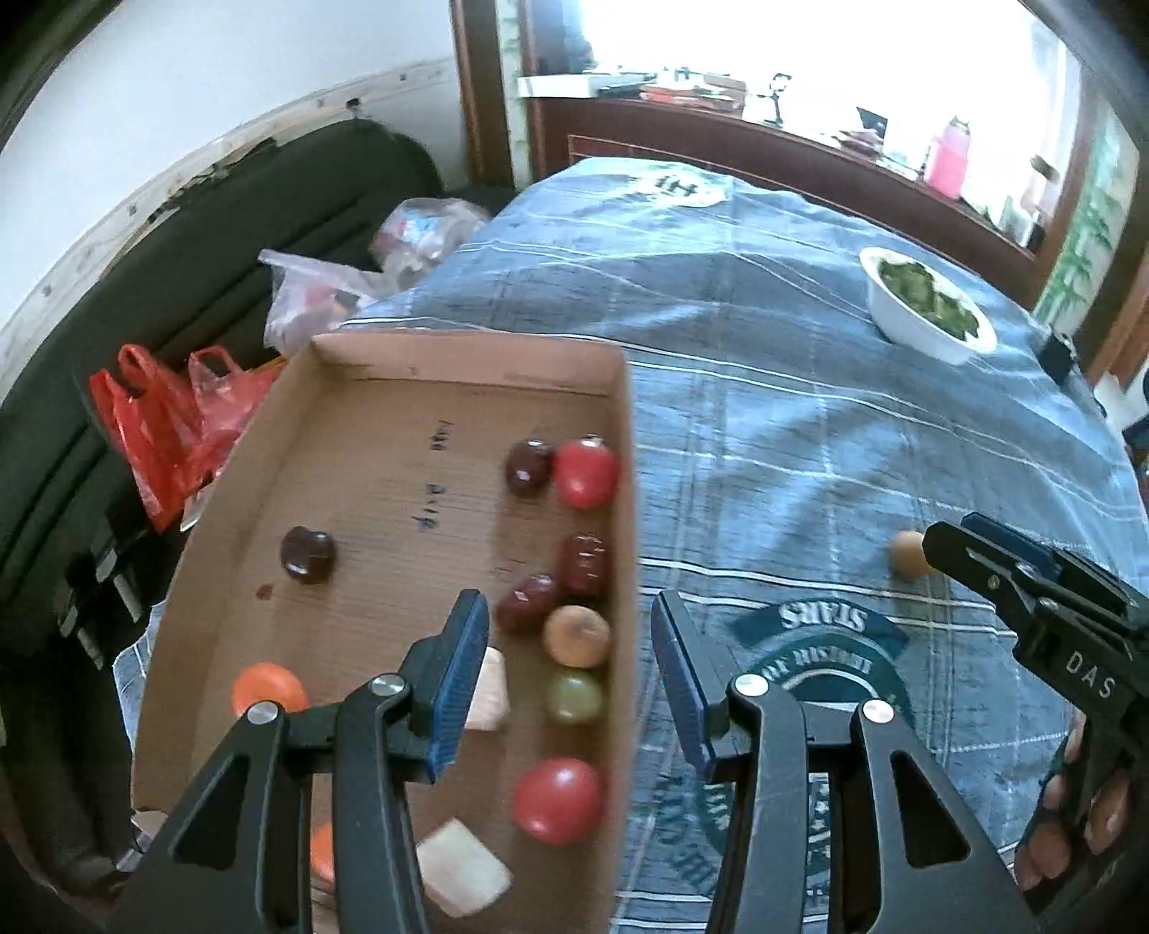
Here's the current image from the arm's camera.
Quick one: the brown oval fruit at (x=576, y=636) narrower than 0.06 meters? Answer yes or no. Yes.
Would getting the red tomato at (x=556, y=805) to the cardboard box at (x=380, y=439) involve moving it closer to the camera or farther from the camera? Farther.
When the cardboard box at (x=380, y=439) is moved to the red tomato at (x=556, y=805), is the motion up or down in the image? Down.
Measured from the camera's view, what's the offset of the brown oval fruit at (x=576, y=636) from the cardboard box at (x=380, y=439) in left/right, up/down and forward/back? 0.111 meters to the right, then 0.085 meters down, then 0.073 meters back.
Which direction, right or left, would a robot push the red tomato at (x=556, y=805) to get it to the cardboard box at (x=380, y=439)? Left.
